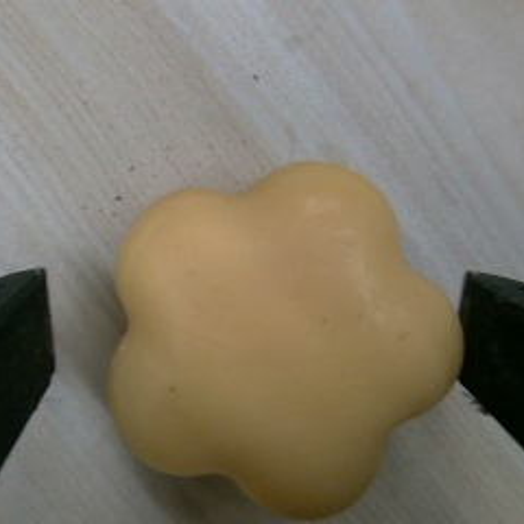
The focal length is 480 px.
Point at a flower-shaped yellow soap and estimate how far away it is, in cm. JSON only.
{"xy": [282, 337], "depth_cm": 7.5}
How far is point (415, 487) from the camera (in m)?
0.115
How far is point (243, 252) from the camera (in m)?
0.077
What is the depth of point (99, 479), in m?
0.113
